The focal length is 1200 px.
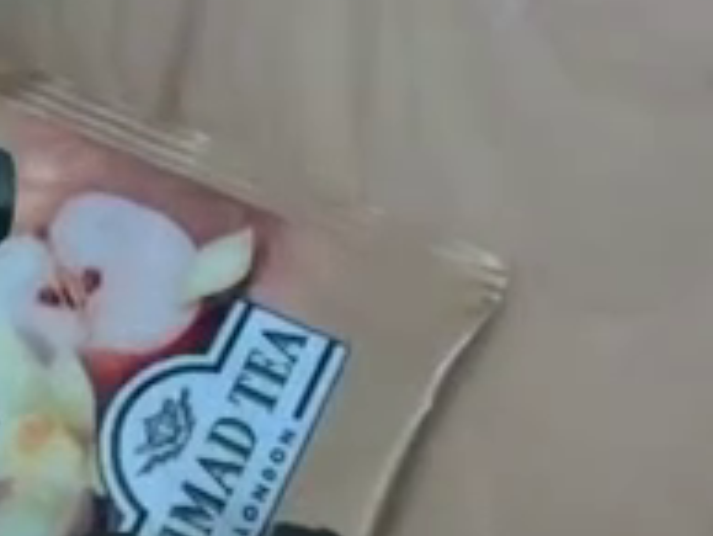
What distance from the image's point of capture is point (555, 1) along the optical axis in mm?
130

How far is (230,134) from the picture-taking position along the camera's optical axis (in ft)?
0.398

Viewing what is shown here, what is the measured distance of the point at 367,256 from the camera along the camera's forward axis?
11.6 cm

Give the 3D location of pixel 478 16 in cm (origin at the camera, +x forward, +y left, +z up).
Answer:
(12.9, -1.1, 2.5)

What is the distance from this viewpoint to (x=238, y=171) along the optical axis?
0.120 metres

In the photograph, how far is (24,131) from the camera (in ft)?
0.394

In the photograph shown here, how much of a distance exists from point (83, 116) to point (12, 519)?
0.139 feet

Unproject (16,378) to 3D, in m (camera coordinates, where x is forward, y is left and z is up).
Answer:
(0.108, 0.032, -0.010)

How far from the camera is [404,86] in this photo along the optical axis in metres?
0.125

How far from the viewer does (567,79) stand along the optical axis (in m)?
0.126

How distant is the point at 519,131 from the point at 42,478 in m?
0.057

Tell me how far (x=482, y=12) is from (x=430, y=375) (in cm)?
4.0

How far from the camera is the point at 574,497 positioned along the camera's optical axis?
4.24 inches

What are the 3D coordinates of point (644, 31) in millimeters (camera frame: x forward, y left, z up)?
(129, -27, 23)

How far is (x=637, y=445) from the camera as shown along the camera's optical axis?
11.0 centimetres
